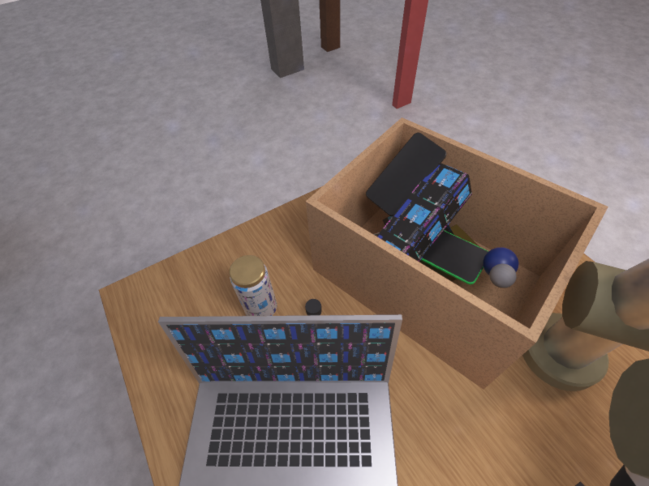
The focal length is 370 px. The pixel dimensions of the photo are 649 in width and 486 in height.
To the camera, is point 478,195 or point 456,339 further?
point 478,195

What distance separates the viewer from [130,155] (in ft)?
6.821

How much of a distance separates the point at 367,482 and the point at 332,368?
0.174m

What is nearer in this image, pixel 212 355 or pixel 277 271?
pixel 212 355

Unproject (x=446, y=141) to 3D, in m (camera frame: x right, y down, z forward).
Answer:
(0.237, -0.197, 0.724)

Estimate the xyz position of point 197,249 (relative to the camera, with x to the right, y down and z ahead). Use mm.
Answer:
(-294, 14, 865)

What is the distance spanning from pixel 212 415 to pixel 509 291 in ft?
2.031

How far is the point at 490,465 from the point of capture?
1.941 feet

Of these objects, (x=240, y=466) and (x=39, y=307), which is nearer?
(x=240, y=466)

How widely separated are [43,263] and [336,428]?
5.422ft

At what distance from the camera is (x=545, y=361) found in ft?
2.133

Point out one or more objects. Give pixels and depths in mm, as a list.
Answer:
- phone (405,172): 704 mm
- jar (253,286): 643 mm
- ball (503,275): 594 mm

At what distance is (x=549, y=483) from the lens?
22.64 inches

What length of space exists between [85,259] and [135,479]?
96.1 centimetres

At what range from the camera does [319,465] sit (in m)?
0.589

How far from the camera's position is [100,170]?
201.2 cm

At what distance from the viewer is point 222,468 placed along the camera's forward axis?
1.940 feet

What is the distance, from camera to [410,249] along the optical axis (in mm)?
644
